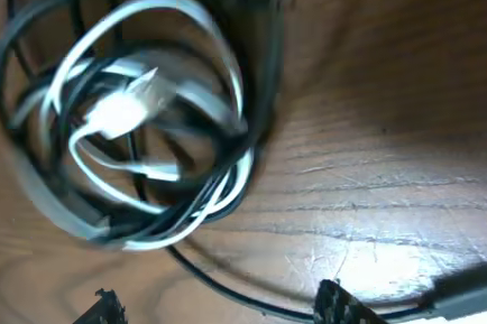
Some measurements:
<question>How far apart are the fingertips and the plug at (481,288) in mm?</question>
<answer>That's about 106 millimetres.</answer>
